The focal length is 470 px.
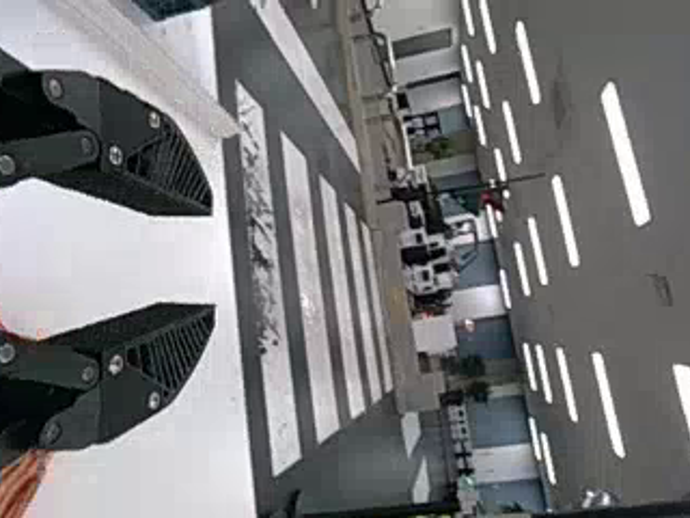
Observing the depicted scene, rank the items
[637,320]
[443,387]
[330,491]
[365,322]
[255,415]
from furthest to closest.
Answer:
[443,387] > [365,322] > [637,320] > [330,491] > [255,415]

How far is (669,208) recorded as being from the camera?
3.355 m

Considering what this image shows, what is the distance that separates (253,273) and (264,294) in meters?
0.155

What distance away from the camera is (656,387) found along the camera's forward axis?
4.166m

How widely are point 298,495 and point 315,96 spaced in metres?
3.803

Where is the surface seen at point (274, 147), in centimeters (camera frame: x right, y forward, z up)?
(-49.0, 330.9, 78.2)

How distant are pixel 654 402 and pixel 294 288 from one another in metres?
3.609

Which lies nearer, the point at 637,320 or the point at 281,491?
the point at 281,491

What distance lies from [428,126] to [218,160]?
15.888 metres

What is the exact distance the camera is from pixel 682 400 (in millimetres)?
3594

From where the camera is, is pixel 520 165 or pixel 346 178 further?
pixel 520 165

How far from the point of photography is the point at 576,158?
5426 millimetres

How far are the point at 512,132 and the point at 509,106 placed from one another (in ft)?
1.570

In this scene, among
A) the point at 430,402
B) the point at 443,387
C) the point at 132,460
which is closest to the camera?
the point at 132,460

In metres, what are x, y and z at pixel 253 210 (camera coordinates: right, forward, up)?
(-0.534, 2.765, 0.285)

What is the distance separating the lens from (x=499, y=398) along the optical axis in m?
14.446

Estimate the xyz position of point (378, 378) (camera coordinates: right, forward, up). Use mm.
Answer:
(392, 5451, -1394)

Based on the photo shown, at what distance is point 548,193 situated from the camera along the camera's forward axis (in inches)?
276.94

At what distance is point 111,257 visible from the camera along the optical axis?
18.01 inches

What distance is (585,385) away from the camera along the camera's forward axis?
6.721 m

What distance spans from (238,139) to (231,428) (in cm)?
234.5

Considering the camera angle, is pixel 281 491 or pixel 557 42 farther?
pixel 557 42

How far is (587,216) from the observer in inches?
210.71
